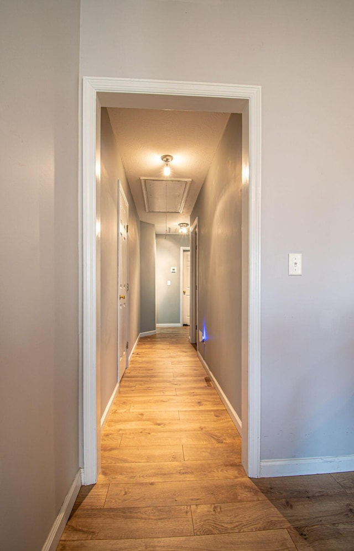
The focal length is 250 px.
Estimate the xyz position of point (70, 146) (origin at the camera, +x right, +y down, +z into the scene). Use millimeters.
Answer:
(-521, -634, 1242)

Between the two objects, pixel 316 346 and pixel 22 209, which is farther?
pixel 316 346

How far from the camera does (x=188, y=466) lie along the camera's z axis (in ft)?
4.89

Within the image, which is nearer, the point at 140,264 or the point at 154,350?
the point at 154,350

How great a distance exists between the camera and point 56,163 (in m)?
1.08

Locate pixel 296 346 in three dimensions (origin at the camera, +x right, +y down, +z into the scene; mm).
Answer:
(682, 403, 1445)

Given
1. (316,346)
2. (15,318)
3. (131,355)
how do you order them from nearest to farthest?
(15,318)
(316,346)
(131,355)

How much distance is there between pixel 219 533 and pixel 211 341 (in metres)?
1.88

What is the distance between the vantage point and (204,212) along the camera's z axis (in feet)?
11.4

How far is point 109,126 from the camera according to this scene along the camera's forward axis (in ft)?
7.11

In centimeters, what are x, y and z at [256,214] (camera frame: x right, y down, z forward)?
(44, -34, 140)

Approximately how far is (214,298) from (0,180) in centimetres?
227

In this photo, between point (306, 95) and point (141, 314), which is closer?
point (306, 95)

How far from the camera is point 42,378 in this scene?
0.95m

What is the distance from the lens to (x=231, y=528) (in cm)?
112

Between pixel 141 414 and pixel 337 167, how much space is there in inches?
88.5

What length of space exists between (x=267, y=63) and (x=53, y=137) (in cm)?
125

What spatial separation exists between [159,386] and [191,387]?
1.15 feet

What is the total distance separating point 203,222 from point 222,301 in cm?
154

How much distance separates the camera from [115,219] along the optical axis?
2500 mm

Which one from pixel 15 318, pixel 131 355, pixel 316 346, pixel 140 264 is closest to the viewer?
pixel 15 318

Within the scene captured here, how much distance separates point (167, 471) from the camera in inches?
57.2

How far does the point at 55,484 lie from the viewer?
3.41ft
